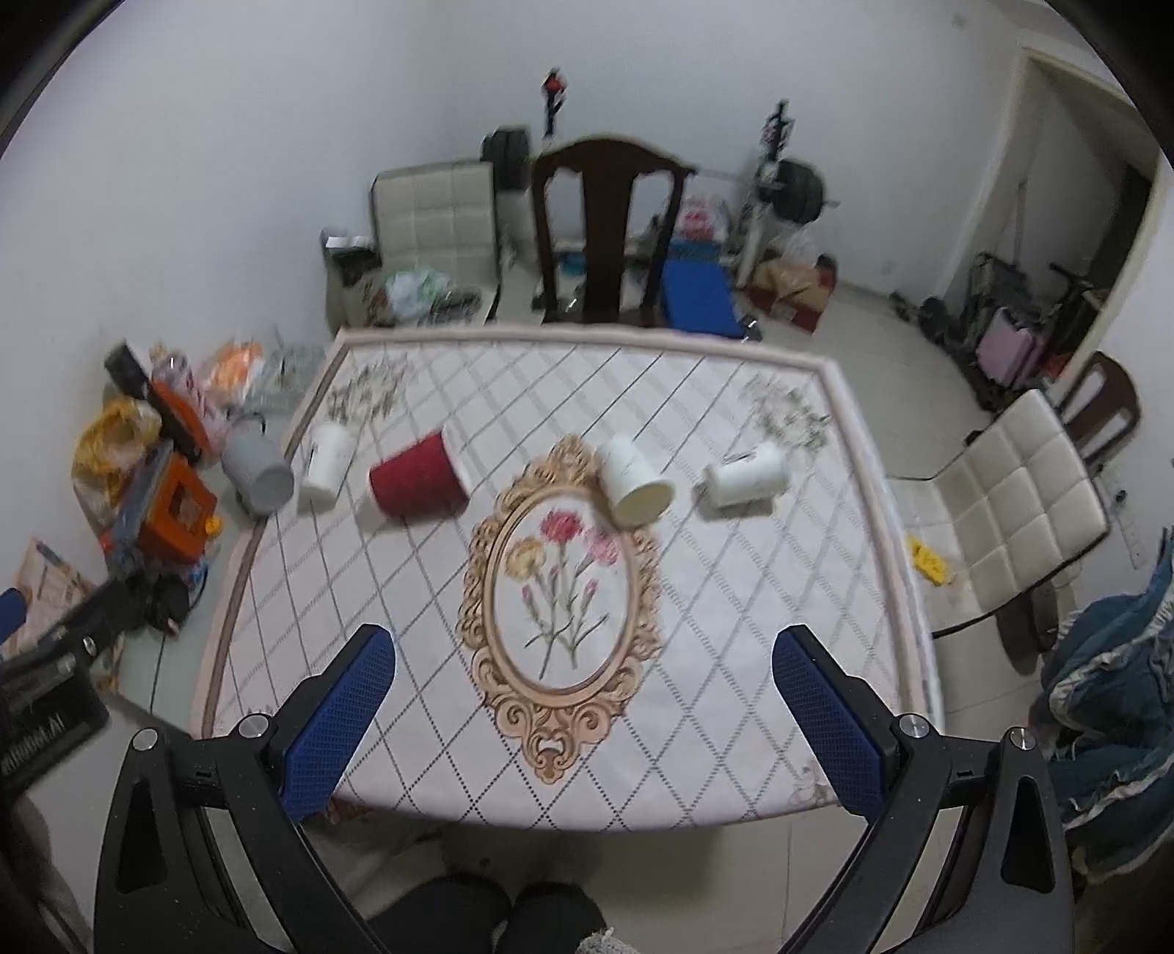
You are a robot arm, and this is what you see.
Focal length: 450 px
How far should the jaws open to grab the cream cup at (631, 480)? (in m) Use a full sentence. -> To fit around the cream cup at (631, 480), the fingers should spread 0.062 m.
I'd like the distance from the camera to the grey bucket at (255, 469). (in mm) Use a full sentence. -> The z-distance from the camera to the grey bucket at (255, 469) is 456 mm.
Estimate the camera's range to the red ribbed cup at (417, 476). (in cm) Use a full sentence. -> The distance between the lens and the red ribbed cup at (417, 476) is 47.0 cm.
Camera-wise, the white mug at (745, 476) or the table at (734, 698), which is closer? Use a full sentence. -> Looking at the white mug at (745, 476) and the table at (734, 698), what sits nearer the lens is the table.
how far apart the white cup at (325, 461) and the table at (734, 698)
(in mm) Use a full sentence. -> The white cup at (325, 461) and the table at (734, 698) are 540 mm apart.
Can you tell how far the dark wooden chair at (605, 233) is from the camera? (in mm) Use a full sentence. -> The camera is separated from the dark wooden chair at (605, 233) by 1106 mm.
